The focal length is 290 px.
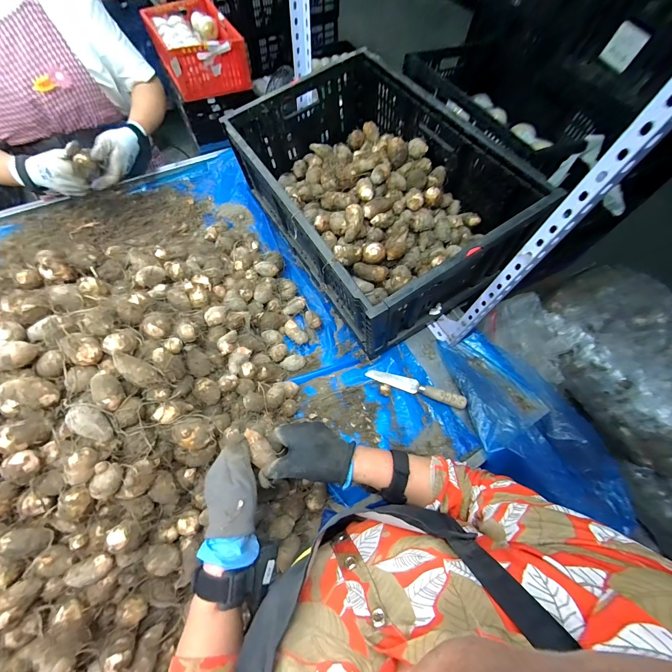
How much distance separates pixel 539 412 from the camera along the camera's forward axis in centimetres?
60.7

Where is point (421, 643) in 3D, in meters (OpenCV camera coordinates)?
(0.051, 0.183, 0.173)

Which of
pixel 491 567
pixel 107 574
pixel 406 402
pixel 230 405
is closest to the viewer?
pixel 491 567

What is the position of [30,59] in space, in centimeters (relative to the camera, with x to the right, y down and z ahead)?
(-67.1, -60.7, 63.8)

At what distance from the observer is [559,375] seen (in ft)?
3.071

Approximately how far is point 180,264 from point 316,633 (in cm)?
62.6

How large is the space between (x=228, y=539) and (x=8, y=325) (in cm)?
42.4

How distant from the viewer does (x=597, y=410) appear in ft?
3.066

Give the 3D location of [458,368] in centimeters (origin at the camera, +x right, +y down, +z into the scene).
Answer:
(26.6, 7.0, 63.1)

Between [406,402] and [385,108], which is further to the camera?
[385,108]

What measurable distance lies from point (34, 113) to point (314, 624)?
1.101m

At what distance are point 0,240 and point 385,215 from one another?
1.002 m

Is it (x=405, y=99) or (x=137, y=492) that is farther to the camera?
(x=405, y=99)

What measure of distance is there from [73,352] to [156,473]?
204 mm

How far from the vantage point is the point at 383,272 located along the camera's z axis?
2.008 ft

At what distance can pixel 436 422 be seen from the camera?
0.599 m

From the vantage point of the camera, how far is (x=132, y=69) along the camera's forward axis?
0.771m

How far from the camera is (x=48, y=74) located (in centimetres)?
64.7

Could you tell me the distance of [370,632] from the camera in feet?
0.674

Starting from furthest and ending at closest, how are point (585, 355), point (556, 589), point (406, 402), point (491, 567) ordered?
point (585, 355) > point (406, 402) > point (491, 567) > point (556, 589)

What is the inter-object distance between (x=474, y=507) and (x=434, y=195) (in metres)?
0.598

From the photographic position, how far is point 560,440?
628mm

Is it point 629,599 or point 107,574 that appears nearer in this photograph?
point 629,599
